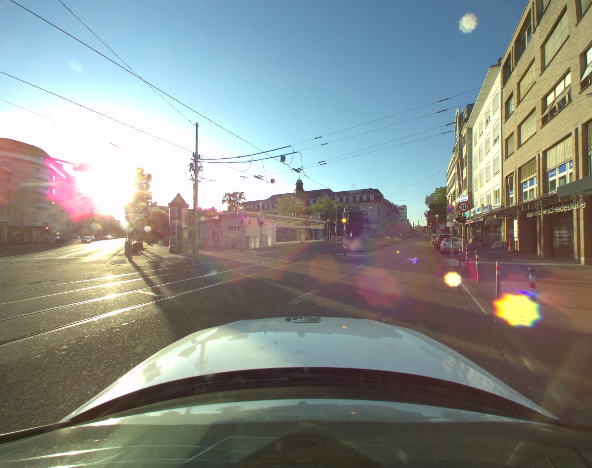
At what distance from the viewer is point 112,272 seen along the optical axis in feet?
28.0

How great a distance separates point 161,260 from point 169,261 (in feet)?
2.03

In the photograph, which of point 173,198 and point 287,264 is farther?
point 173,198

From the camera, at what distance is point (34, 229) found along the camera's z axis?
157 feet

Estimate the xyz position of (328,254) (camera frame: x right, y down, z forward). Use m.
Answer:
(1.96, 1.48, 15.36)

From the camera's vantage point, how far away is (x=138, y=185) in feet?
69.3

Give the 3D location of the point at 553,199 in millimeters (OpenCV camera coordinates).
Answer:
(13248, -1706, 11600)

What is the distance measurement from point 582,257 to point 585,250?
1.07 feet

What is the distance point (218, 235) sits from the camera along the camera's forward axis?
101 feet

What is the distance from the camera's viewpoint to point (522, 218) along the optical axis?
16414 mm

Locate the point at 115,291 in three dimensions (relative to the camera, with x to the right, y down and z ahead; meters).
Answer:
(-4.75, 1.48, 5.70)

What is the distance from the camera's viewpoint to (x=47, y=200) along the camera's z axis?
162 feet

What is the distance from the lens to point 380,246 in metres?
21.9

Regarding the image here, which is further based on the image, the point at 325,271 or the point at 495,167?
the point at 495,167

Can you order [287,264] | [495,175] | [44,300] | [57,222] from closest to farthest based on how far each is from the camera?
[44,300] < [287,264] < [495,175] < [57,222]

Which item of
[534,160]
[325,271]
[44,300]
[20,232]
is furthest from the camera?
[20,232]

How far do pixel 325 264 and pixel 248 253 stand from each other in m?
7.81

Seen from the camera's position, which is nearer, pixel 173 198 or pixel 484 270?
pixel 484 270

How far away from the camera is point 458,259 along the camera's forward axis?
41.8 feet

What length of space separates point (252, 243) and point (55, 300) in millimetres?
19535

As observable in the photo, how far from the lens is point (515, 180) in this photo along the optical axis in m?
17.0

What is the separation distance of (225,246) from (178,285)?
19.7 metres

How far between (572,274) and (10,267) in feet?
77.0
